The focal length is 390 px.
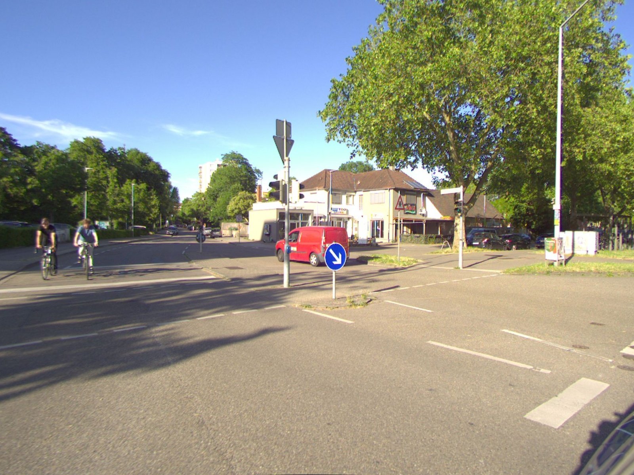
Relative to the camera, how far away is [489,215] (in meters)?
53.5

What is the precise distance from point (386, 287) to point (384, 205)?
1559 inches

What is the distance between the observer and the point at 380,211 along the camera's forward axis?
1962 inches

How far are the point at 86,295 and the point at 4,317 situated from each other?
7.29 ft

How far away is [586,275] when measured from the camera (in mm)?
13825

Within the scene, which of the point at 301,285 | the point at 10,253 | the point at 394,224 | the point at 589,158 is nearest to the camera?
the point at 301,285

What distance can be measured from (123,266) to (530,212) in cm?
6274

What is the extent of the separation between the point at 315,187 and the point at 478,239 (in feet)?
88.4

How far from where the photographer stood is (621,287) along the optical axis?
35.5 ft

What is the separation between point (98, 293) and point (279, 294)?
14.0ft

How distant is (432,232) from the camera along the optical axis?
51.0 metres

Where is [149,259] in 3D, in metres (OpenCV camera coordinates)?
(-7.95, 1.00, 18.60)

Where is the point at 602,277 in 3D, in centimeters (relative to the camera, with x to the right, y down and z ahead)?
(944, 128, 1315)

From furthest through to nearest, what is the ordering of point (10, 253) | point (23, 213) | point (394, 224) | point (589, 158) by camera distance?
point (23, 213), point (394, 224), point (589, 158), point (10, 253)

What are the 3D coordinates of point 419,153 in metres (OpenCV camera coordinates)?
(7.48, -5.89, 28.67)

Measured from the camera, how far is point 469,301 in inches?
334

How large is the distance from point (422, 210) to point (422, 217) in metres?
6.30

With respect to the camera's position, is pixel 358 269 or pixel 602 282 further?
pixel 358 269

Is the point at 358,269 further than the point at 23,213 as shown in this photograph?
No

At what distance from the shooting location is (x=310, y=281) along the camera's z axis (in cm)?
1168

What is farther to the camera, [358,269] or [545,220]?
[545,220]

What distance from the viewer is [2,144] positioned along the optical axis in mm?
56386

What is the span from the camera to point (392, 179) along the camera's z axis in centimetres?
4944
